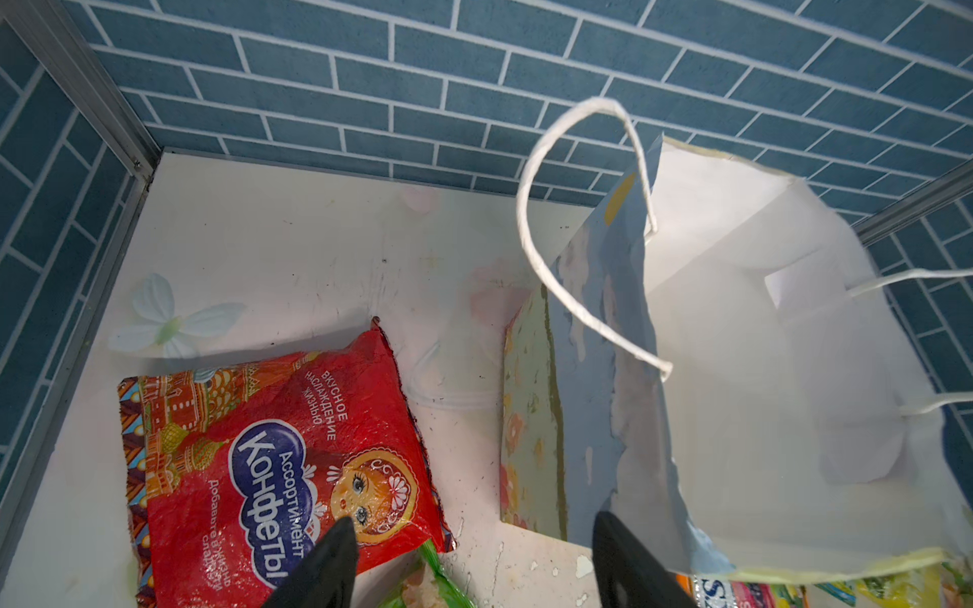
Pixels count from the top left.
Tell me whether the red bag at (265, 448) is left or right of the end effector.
Should be left.
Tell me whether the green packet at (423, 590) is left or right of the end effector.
Should be left.
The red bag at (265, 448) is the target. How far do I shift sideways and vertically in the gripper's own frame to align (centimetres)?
You'd move 17.4 cm to the left and 12.4 cm down.
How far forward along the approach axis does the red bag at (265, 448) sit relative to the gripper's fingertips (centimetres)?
The red bag at (265, 448): 14.7 cm.
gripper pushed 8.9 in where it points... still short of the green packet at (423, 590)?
No.
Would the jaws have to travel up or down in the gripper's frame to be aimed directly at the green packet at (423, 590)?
You'd move down.
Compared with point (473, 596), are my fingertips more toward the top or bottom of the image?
The fingertips are nearer the top of the image than point (473, 596).
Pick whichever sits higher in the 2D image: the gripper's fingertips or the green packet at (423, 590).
In the 2D image, the gripper's fingertips appear higher than the green packet at (423, 590).
